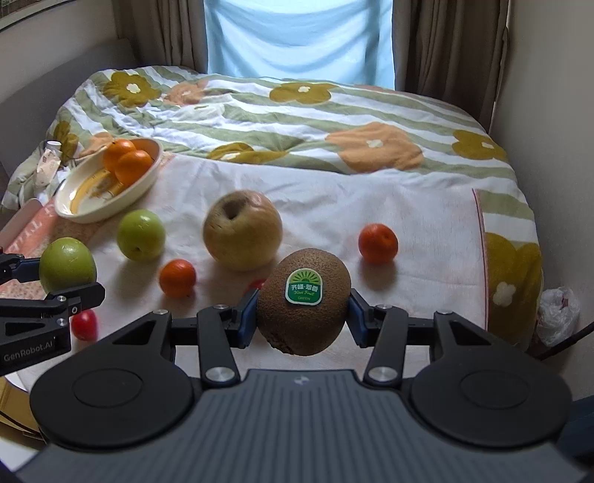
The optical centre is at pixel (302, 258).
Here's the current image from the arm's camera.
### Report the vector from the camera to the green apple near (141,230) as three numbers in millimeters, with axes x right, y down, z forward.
(-156, 1, 240)

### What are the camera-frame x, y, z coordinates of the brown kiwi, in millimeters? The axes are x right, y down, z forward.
(-3, 42, 112)

